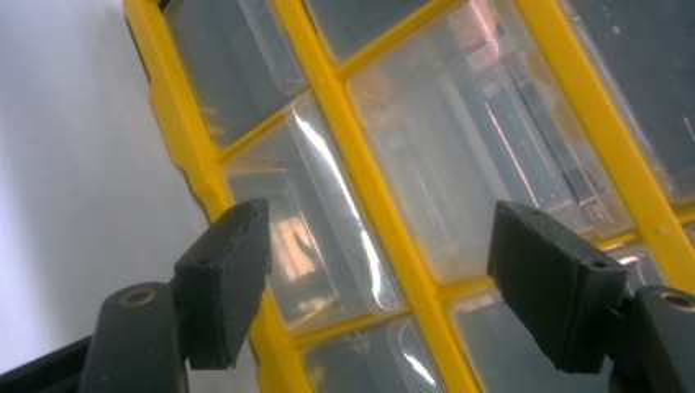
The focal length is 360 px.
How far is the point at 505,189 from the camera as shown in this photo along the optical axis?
0.516ft

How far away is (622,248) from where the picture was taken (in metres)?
0.131

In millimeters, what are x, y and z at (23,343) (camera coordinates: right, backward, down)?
(-123, -135, 56)

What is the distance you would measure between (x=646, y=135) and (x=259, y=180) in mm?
184

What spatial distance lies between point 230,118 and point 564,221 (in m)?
0.187

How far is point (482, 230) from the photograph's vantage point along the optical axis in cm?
16.2

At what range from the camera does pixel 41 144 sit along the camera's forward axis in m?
0.168

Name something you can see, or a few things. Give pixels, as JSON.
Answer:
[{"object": "clear bottom drawer", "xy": [317, 215]}]

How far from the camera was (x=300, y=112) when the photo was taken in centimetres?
18.0

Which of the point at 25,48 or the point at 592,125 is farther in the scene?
the point at 25,48

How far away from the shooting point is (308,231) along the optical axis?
0.664ft

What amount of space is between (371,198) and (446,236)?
40 mm

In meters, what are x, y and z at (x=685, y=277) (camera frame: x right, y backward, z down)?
(0.118, -0.123, 0.028)

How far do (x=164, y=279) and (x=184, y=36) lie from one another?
0.510ft

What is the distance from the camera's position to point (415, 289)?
0.167 meters

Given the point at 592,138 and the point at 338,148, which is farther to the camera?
the point at 338,148

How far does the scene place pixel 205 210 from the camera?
230 mm

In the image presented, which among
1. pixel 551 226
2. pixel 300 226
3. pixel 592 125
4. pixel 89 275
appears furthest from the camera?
pixel 300 226
